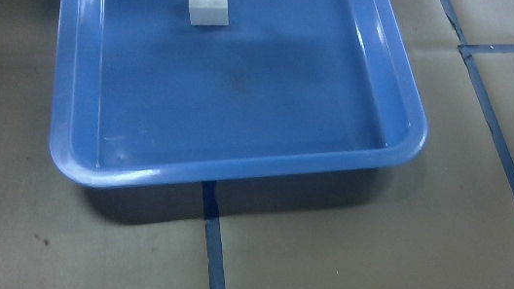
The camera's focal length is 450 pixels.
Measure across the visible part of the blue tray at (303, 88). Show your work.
True span ≈ 26.3 cm
Opposite edges: (55, 79), (413, 79)
Apparent span = 413 − 55 = 358 px
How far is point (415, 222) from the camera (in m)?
0.334
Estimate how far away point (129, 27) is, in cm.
38.2
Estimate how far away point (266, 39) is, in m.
0.392
